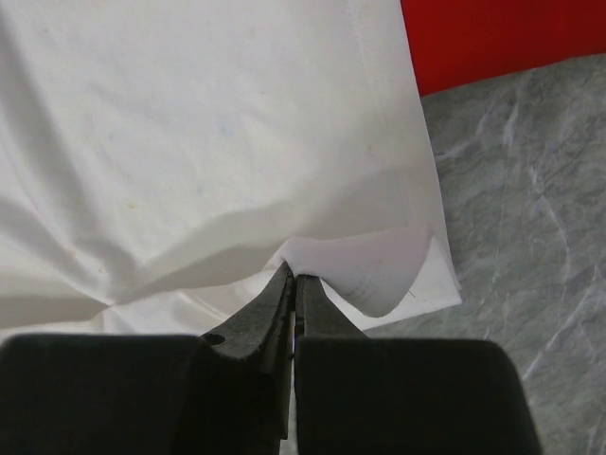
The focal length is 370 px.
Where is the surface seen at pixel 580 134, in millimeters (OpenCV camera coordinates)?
(148, -50, 201)

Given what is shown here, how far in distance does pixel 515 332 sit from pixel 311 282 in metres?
0.201

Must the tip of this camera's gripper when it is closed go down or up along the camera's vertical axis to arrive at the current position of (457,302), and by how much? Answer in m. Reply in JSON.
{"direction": "down", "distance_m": 0.031}

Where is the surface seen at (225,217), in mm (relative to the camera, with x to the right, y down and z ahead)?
(-49, -5, 214)

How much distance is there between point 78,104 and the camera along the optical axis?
188 mm

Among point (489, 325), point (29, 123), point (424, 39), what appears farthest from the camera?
point (489, 325)

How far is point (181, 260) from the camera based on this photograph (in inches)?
8.79

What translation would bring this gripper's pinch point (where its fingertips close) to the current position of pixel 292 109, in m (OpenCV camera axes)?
(-0.004, -0.078, 0.043)

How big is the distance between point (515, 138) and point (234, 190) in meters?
0.157

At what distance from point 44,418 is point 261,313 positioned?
0.063m

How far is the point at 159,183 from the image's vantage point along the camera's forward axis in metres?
0.205

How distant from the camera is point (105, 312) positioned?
0.766 feet

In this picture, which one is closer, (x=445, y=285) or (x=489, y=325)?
(x=445, y=285)

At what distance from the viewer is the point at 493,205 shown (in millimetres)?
216

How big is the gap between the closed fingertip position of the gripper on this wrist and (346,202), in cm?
7.5

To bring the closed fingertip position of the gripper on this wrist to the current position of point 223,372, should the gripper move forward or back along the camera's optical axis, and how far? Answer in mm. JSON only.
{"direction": "back", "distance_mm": 106}

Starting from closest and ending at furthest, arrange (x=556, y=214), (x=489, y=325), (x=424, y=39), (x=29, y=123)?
(x=424, y=39) → (x=29, y=123) → (x=556, y=214) → (x=489, y=325)

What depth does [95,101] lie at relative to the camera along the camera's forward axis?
188mm

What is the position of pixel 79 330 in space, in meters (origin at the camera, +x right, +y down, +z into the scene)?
(-0.150, 0.068, 0.239)

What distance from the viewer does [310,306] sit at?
0.096 metres

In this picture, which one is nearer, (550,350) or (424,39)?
(424,39)

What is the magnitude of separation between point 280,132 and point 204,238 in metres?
0.076

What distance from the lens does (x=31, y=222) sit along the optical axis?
0.695ft

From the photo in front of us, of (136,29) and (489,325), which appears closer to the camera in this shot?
(136,29)

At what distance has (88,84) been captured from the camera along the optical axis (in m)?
0.185

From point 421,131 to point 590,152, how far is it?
0.097 meters
